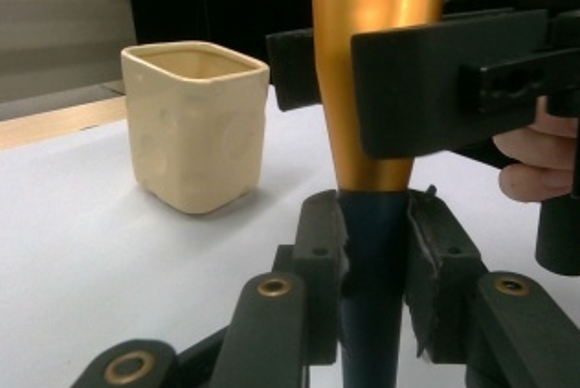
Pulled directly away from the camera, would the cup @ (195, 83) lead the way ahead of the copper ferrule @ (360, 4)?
yes
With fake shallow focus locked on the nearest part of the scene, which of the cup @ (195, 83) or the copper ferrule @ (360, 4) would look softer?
the cup
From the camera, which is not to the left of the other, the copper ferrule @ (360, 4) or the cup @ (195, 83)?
the copper ferrule
